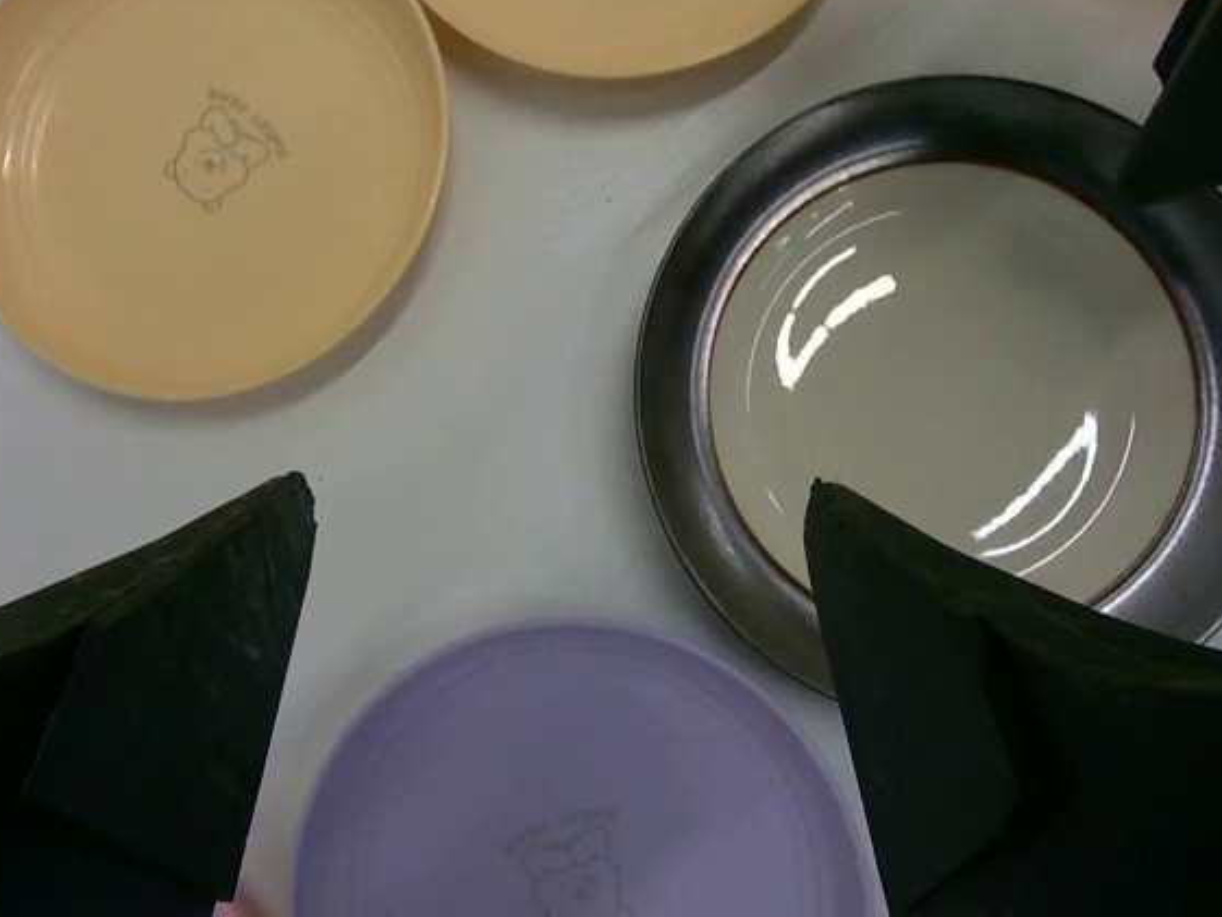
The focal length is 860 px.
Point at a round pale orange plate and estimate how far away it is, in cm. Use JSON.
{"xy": [199, 127], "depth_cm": 34.3}
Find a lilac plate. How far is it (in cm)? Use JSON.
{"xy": [554, 769], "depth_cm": 30.6}
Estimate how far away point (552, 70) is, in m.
0.316
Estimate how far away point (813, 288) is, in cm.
31.9
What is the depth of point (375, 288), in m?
0.320
